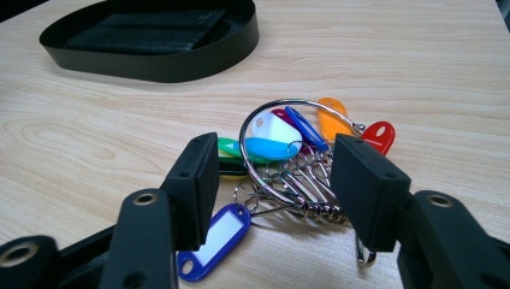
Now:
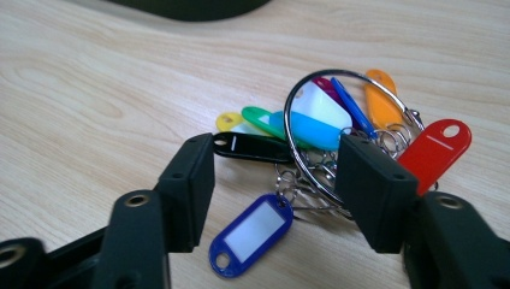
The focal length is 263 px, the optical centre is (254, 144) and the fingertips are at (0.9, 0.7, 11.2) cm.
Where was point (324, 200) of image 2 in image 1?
[282, 206]
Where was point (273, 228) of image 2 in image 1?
[232, 233]
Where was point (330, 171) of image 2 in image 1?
[284, 181]
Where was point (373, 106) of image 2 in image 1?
[324, 125]
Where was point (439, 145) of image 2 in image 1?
[373, 144]
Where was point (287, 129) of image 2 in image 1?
[242, 146]
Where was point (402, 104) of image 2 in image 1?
[350, 121]
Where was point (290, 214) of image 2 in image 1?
[247, 219]
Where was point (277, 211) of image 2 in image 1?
[236, 218]
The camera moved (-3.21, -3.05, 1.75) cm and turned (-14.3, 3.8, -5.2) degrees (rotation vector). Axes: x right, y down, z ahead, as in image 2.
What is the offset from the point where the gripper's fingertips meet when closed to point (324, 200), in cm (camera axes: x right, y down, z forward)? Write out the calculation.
In image 1: (282, 206)
Lens distortion: small
Without the rotation = (282, 206) rotated by (14.3, -3.8, 5.2) degrees = (261, 141)
Disparity in x = 261 − 324 = -63 px
Pixels from centre = 261 − 254 = 7 px
Depth = (focal length × move right − pixels from centre × move ahead) / disparity = (263 × (-3.21) − 7 × 1.75) / (-63) = (-844.23 − 12.25) / (-63) = -856.48 / (-63) = 13.6 cm
Right of the camera = (x − centre x) × depth / focal length = (324 − 254) × 13.6 / 263 = 3.6 cm
Down from the camera = (y − centre y) × depth / focal length = (200 − 144) × 13.6 / 263 = 2.9 cm
From the fingertips = (right, down, depth) − fingertips = (3.6, 2.9, 13.6) − (0.9, 0.7, 11.2) = (2.7, 2.2, 2.4) cm
If I closed now, would that point be between the fingertips? no
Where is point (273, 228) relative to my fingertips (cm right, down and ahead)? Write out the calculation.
In image 1: (232, 233)
Lens distortion: small
Without the rotation = (232, 233) rotated by (14.3, -3.8, 5.2) degrees = (211, 162)
Disparity in y = 162 − 228 = -66 px
Pixels from centre = 162 − 144 = 18 px
Depth = (focal length × move down − pixels from centre × move ahead) / disparity = (263 × (-3.05) − 18 × 1.75) / (-66) = (-802.15 − 31.5) / (-66) = -833.65 / (-66) = 12.6 cm
Right of the camera = (x − centre x) × depth / focal length = (273 − 254) × 12.6 / 263 = 0.9 cm
Down from the camera = (y − centre y) × depth / focal length = (228 − 144) × 12.6 / 263 = 4.0 cm
From the fingertips = (right, down, depth) − fingertips = (0.9, 4.0, 12.6) − (0.9, 0.7, 11.2) = (0.0, 3.3, 1.4) cm
If I closed now, would that point be between the fingertips? no
